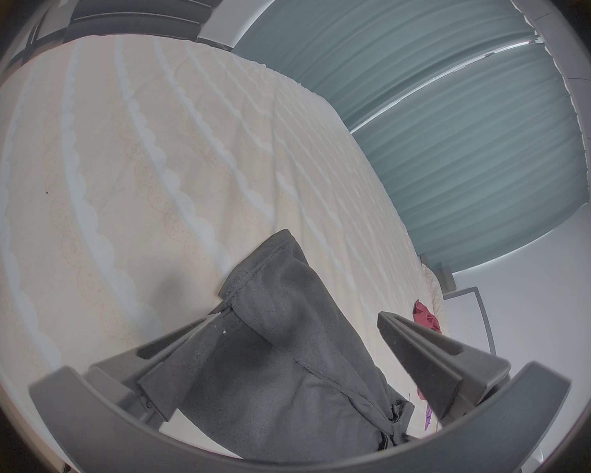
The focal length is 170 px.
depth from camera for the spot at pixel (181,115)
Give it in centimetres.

15.4 centimetres.

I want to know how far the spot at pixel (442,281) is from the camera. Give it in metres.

1.396 metres.

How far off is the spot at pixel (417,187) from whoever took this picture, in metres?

1.233 metres.

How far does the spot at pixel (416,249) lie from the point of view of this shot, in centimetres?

155.1 centimetres.

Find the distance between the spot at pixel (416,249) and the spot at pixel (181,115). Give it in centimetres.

201.4 centimetres.

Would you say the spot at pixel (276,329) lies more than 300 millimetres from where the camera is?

No.

